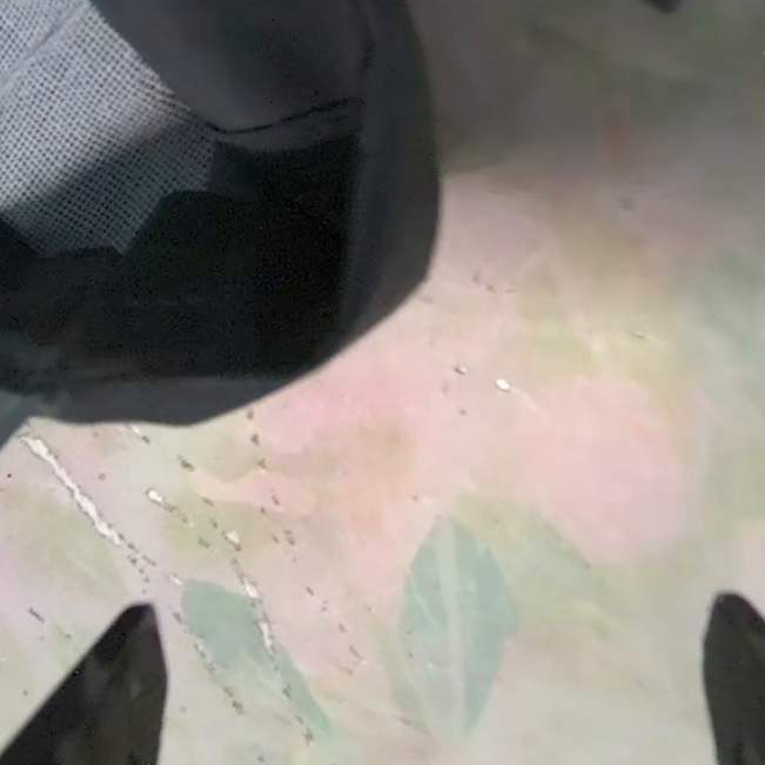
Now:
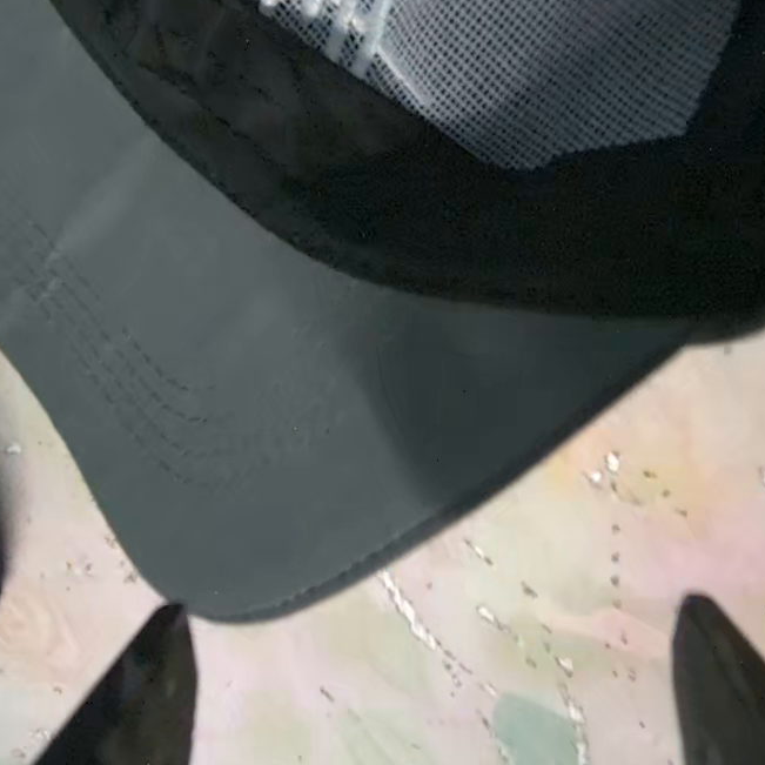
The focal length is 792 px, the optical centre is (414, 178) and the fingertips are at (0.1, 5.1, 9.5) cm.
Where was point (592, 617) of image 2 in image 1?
[244, 482]
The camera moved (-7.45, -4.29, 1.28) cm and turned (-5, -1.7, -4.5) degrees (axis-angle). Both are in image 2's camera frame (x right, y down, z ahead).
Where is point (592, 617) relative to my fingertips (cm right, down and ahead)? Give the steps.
Match in image 1: (244, 482)
Lens distortion: small
With the camera's turn undone = (244, 482) rotated by (5, 1.7, 4.5) degrees = (253, 391)
Disparity in x = 253 - 592 = -339 px
Pixels from centre = 253 - 414 = -161 px
Depth = (focal length · move right - pixels from centre · move ahead) / disparity = (792 · (-7.45) - (-161) · 1.28) / (-339) = (-5900.4 - (-206.08)) / (-339) = -5694.32 / (-339) = 16.8 cm
Right of the camera ≈ 3.8 cm
Down from the camera ≈ 8.7 cm
From the fingertips = (right, down, depth) - fingertips = (3.8, 8.7, 16.8) - (0.1, 5.1, 9.5) = (3.7, 3.6, 7.3) cm
Would closing now pinch that exact spot? no
